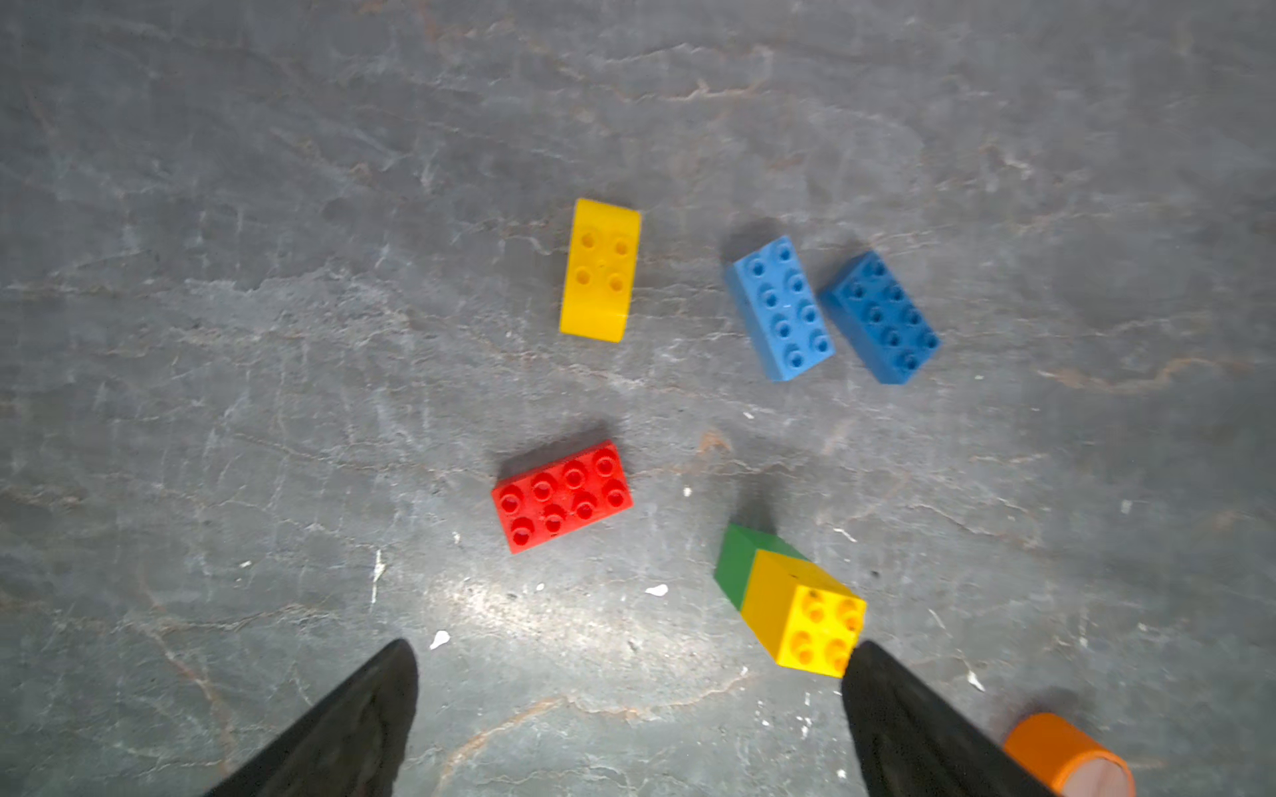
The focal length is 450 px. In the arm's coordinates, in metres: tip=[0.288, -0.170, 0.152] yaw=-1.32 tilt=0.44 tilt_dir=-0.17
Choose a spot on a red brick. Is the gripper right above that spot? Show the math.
Red brick: pixel (562, 496)
Going straight down, the gripper lands at: (586, 498)
Gap right in the image ≈ -0.011 m
Gap up in the image ≈ 0.001 m
Image right, in the arm's axes = (cos(yaw), sin(yaw)) = (cos(-1.32), sin(-1.32)) = (0.248, -0.969)
Image up, in the arm's axes = (-sin(yaw), cos(yaw)) = (0.969, 0.248)
Move = gap right × image right + gap up × image up = -0.011 × (0.248, -0.969) + 0.001 × (0.969, 0.248) = (-0.002, 0.011) m
New position = tip + move = (0.288, -0.170) + (-0.002, 0.011) = (0.286, -0.159) m
Distance to move = √((-0.002)² + 0.011²) = 0.011 m
Lined up (within 0.02 m)? 0.011 < 0.02, so yes
